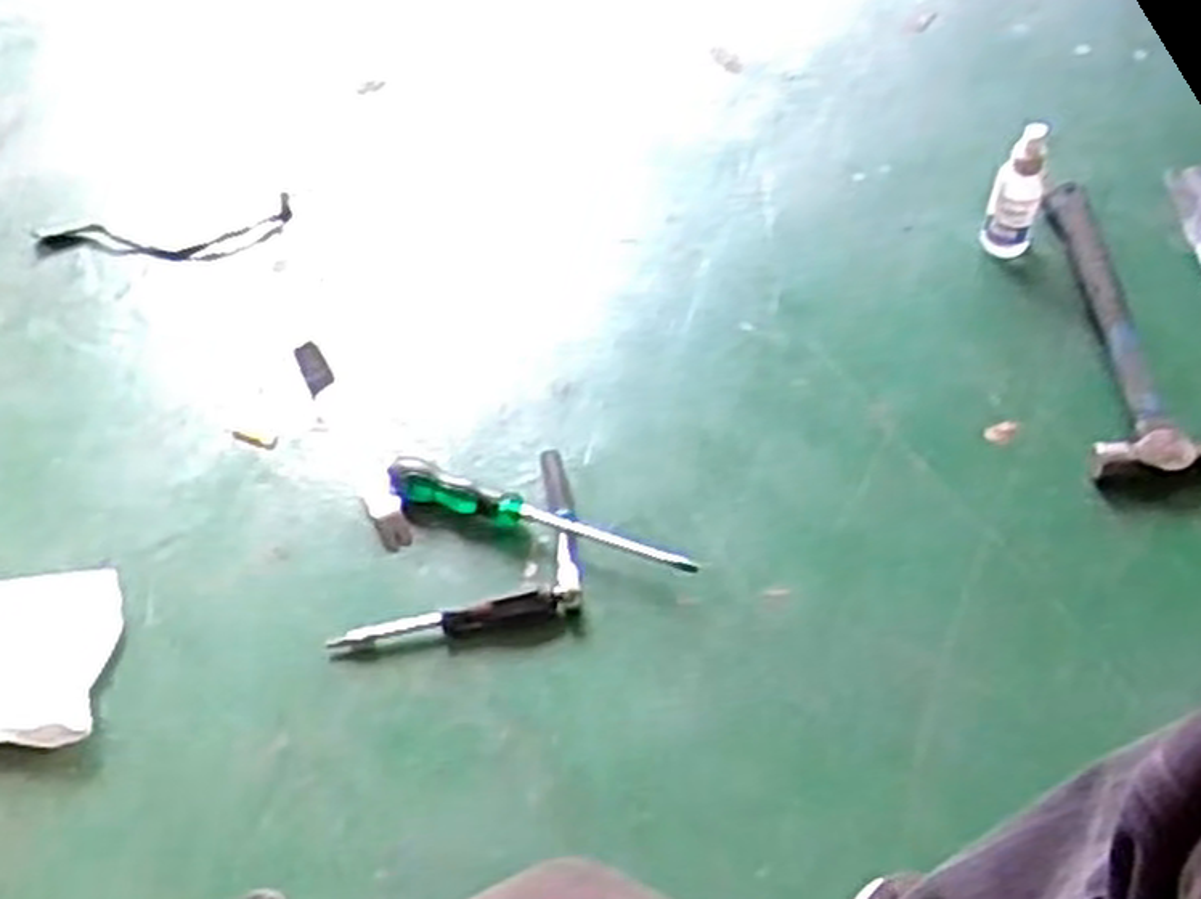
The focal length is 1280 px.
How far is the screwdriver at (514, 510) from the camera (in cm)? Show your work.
Opposite edges: (388, 470), (695, 572)
True span across the view ≈ 26.0 cm
Span in the image = √((695 - 388)² + (572 - 470)²) = 324 px
Distance = focal length · true span / span in the image = 1280 · 26.0 / 324 = 102.7 cm
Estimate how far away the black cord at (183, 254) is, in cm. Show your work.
Opposite edges: (39, 254), (292, 214)
True span across the view ≈ 24.7 cm
Span in the image = √((292 - 39)² + (254 - 214)²) = 256 px
Distance = focal length · true span / span in the image = 1280 · 24.7 / 256 = 123.5 cm
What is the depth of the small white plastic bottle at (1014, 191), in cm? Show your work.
Opposite edges: (1037, 121), (999, 259)
True span across the view ≈ 12.8 cm
Span in the image = √((1037 - 999)² + (259 - 121)²) = 143 px
Distance = focal length · true span / span in the image = 1280 · 12.8 / 143 = 114.6 cm
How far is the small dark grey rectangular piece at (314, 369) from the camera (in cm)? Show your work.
Opposite edges: (302, 344), (324, 390)
True span across the view ≈ 4.6 cm
Span in the image = √((324 - 302)² + (390 - 344)²) = 51 px
Distance = focal length · true span / span in the image = 1280 · 4.6 / 51 = 115.5 cm
